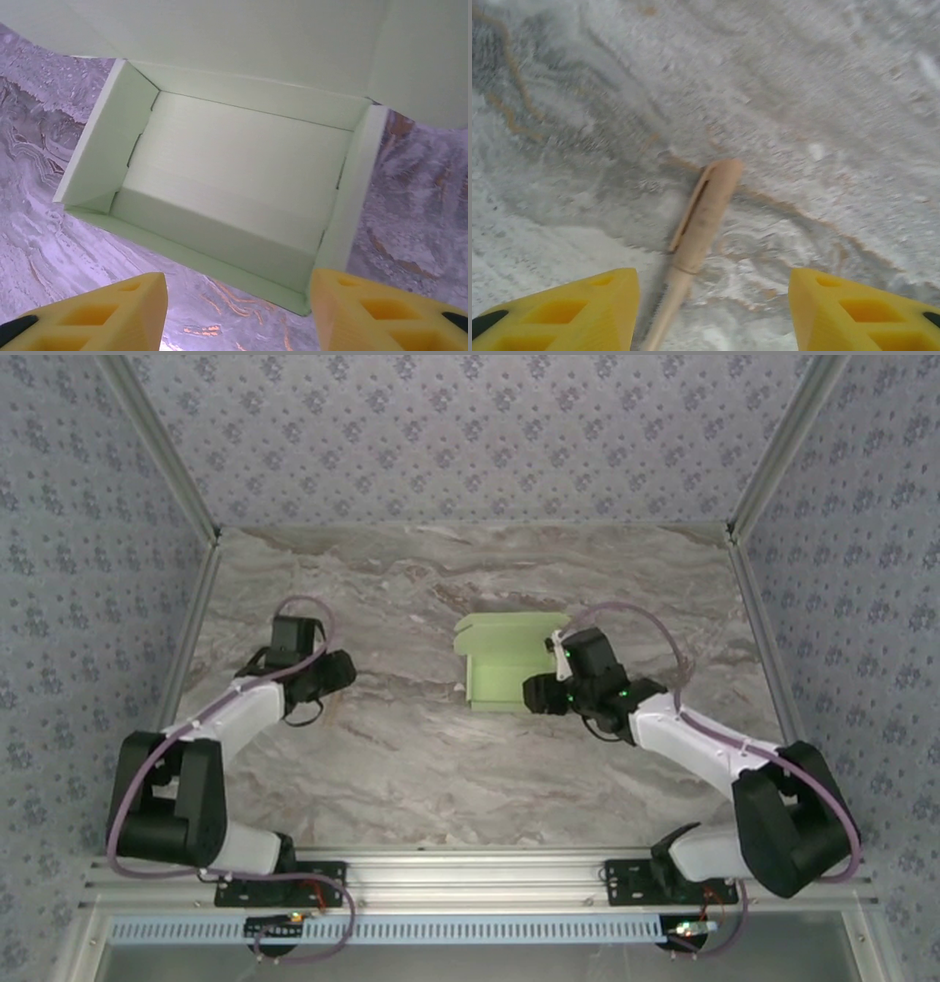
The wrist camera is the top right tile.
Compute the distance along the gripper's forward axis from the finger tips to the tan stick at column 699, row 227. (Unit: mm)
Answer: 44 mm ahead.
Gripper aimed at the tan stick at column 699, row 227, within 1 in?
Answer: Yes
